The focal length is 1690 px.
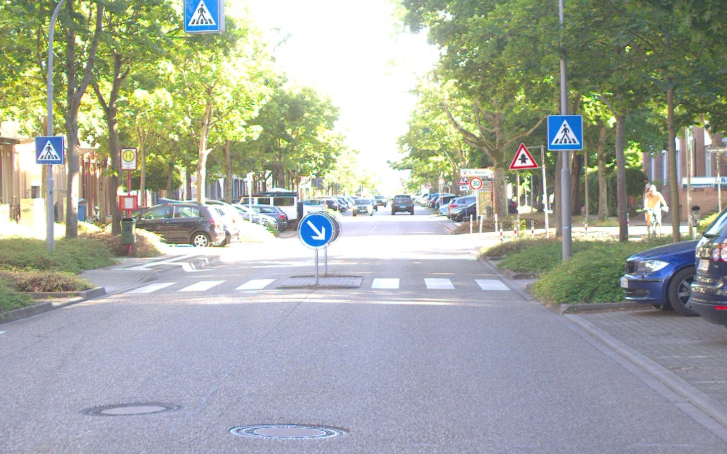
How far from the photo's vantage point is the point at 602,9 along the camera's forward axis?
27.7 meters

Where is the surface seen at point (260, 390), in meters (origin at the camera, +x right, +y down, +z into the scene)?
(-0.82, 1.29, 13.51)

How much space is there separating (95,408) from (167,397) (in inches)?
26.5

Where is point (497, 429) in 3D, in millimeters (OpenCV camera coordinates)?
(892, 1335, 11234)

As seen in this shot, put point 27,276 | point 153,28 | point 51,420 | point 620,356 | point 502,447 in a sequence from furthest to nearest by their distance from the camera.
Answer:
point 153,28
point 27,276
point 620,356
point 51,420
point 502,447

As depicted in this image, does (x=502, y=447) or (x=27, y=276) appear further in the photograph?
(x=27, y=276)

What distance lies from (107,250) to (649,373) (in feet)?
85.3

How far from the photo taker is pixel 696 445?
34.5 ft

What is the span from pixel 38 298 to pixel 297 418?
1393 cm

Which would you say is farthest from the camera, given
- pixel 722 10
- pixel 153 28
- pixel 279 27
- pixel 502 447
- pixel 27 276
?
pixel 279 27

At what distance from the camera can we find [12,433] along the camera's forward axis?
11361 millimetres

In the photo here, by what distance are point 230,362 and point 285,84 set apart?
5886cm

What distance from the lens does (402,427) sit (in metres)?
11.3

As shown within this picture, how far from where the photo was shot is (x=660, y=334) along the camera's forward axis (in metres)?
18.9

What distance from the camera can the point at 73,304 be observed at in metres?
26.3

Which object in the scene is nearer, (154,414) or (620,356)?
(154,414)

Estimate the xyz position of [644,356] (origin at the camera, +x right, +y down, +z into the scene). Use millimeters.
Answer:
(2716, 1247, 16346)

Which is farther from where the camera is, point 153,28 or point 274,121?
point 274,121

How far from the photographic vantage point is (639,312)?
22737 millimetres

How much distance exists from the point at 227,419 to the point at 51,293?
17.4 m

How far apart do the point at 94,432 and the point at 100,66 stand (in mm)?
34111

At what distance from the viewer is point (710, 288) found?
17.2 meters

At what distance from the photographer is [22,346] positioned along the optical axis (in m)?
19.0
